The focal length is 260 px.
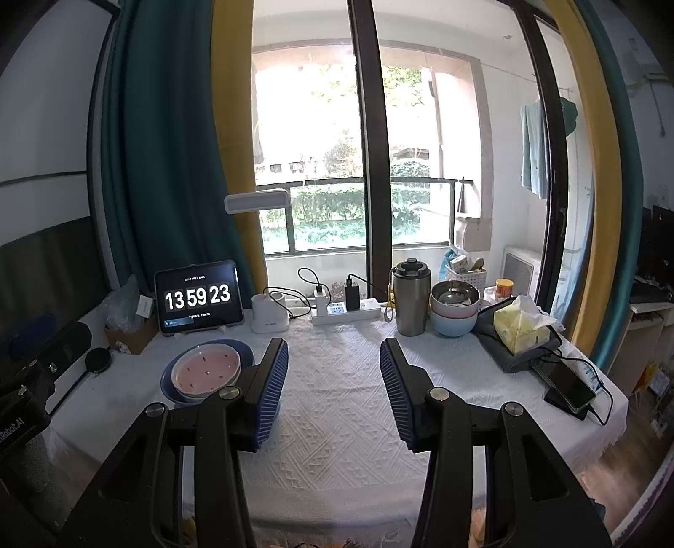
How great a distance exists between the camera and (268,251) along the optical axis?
2.279 metres

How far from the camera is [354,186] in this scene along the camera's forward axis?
83.12 inches

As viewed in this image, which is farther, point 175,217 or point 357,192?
point 357,192

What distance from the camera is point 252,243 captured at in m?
0.674

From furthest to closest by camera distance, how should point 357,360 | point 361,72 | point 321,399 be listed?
point 361,72, point 357,360, point 321,399

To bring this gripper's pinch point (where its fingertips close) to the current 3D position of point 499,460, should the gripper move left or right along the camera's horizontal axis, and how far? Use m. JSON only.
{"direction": "right", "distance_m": 0.047}

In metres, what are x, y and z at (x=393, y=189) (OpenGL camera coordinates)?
(0.538, 0.769, -2.204)

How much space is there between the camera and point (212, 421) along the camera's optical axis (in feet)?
0.205

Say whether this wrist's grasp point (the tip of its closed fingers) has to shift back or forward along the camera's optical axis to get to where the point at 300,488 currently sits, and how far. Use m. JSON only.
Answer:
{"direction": "forward", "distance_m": 0.125}

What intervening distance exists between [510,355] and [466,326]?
0.126 metres

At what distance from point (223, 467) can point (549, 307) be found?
1387mm

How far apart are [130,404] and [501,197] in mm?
2811

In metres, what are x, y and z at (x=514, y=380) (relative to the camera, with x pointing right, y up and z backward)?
(0.347, -0.202, -0.376)

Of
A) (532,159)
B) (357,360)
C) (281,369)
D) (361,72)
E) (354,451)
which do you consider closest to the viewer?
(281,369)

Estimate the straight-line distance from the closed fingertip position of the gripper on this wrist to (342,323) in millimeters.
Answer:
552

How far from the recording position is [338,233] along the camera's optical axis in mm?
2254

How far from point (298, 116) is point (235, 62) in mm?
1490

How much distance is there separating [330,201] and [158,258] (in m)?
1.682

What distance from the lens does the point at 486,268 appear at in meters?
2.287

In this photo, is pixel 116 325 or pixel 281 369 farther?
pixel 116 325

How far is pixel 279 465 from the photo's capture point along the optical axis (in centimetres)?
29.2

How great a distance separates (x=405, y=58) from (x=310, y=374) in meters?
2.660

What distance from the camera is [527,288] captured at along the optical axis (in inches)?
72.32

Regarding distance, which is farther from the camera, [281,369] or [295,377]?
[295,377]

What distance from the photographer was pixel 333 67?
158.2 centimetres

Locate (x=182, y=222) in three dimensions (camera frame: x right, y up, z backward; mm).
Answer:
(-430, 149, -642)

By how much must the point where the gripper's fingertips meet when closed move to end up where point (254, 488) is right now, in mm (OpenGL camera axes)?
(-107, -250, -119)
